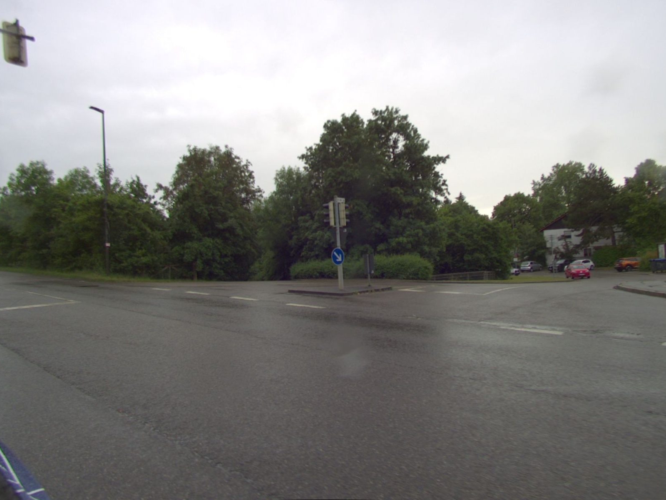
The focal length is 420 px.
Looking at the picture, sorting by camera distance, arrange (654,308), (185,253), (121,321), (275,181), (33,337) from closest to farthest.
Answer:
1. (33,337)
2. (121,321)
3. (654,308)
4. (185,253)
5. (275,181)

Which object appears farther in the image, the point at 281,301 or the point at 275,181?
the point at 275,181

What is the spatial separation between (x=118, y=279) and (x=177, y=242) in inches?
222

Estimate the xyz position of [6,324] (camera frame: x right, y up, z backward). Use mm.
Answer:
(-7345, -1631, -9311)

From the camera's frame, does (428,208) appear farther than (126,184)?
No

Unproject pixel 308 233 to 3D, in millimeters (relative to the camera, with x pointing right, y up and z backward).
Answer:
(-1887, 1216, -31477)

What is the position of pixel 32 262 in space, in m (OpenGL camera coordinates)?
(-27.61, -1.11, -38.04)

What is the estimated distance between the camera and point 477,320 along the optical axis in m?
9.18

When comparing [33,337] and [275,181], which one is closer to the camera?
[33,337]

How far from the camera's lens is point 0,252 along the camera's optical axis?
42.8 meters

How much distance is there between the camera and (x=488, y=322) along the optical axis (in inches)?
356

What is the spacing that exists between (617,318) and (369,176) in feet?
74.3

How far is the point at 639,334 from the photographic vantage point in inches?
292

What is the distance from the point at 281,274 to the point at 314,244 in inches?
850

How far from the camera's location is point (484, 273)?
1426 inches

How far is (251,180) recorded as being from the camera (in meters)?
42.0

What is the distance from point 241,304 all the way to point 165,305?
2.36 meters

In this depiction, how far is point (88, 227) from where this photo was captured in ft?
82.0

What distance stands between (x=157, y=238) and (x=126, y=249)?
190cm

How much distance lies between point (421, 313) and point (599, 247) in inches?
2571

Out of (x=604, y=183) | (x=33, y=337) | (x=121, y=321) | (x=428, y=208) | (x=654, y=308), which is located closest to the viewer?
(x=33, y=337)

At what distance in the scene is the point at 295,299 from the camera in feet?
44.7

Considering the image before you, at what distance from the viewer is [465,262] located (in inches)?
1572
